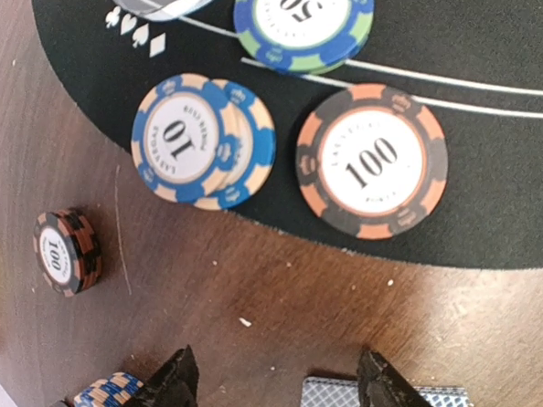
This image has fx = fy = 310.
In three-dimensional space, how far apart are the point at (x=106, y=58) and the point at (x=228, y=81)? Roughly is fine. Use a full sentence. The distance of the point at (x=106, y=58) from the point at (x=228, y=81) is about 0.06 m.
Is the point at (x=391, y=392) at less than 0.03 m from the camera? No
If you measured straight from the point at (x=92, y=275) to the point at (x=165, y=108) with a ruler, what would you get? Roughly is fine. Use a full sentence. distance from the point at (x=92, y=275) to the point at (x=165, y=108) is roughly 0.08 m
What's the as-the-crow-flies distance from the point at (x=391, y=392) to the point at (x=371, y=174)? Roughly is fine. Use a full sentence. Measured point to point, the point at (x=391, y=392) and the point at (x=371, y=174) are 0.06 m apart.
